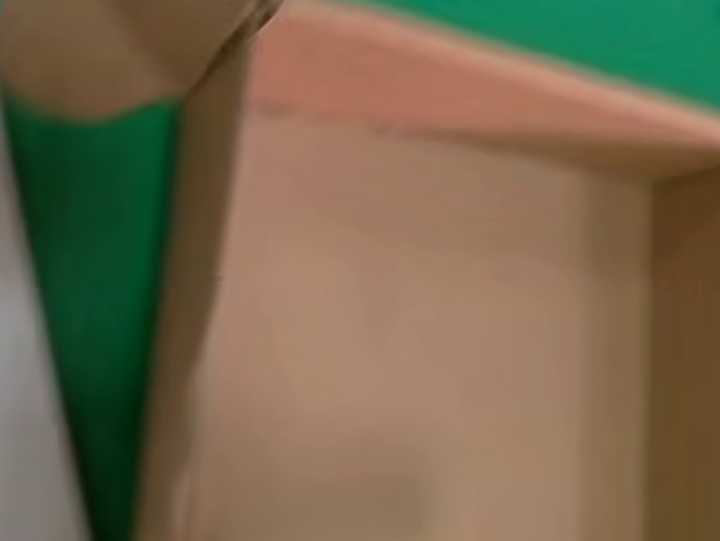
1. Pixel (224,142) to pixel (135,467), how far (m)?
~0.086 meters
2. I want to know how far pixel (444,337) is from the camera. Use m.
~0.269 meters
3. Which of these is closer to the viewer: pixel (135,467) or pixel (588,26)?
pixel (135,467)
4. What distance separates pixel (377,391) from the camera (m)?
~0.258 meters
